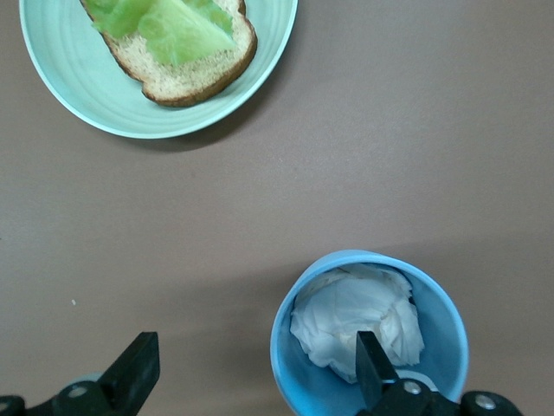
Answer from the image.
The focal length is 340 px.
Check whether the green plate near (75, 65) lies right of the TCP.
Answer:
No
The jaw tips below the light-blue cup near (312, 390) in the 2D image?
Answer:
No.
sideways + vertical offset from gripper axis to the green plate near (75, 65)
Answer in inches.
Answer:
Move 5.7 inches to the left and 6.5 inches up.
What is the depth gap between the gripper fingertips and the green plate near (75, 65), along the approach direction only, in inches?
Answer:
That'd be 4.0 inches.
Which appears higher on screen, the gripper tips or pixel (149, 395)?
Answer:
The gripper tips are higher in the photo.
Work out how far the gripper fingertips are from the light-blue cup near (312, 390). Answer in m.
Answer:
Around 0.036 meters to the light-blue cup near (312, 390).
